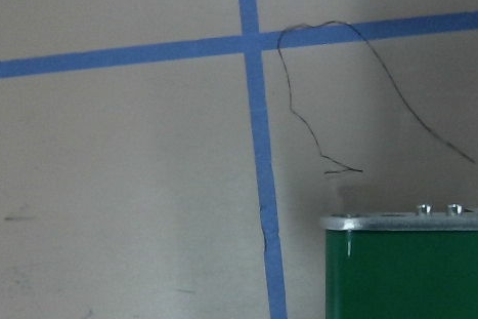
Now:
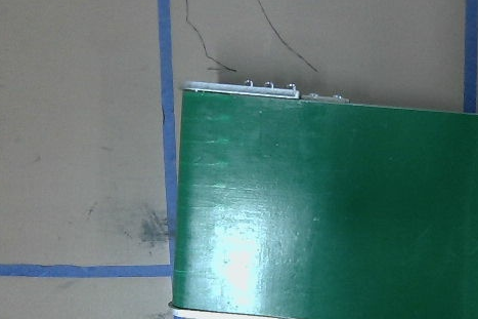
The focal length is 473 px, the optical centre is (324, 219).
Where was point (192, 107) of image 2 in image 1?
[348, 252]
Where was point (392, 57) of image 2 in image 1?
out of view
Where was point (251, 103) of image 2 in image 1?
[437, 241]
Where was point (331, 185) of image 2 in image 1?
out of view
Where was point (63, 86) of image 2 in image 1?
[121, 211]
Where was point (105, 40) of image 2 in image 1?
[177, 144]
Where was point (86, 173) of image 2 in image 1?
out of view
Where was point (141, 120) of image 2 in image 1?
[234, 249]
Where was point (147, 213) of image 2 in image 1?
out of view
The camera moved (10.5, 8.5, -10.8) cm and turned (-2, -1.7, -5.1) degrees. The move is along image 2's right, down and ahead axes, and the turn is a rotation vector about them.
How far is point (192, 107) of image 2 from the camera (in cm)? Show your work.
Same point in image 1: (348, 252)
Lens distortion: small
With the camera's turn undone = (348, 252) rotated by (2, 1.7, 5.1) degrees = (360, 238)
Shift in x = 360 - 192 = 168 px
Pixels from centre = 360 - 324 = 36 px
Depth = (focal length * move right - pixels from centre * move ahead) / shift = (473 * 10.5 - 36 * (-10.8)) / 168 = (4966.5 - (-388.8)) / 168 = 5355.3 / 168 = 31.9 cm
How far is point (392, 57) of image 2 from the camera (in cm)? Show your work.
Same point in image 1: out of view, so can't triangulate
Estimated depth: about 37.7 cm
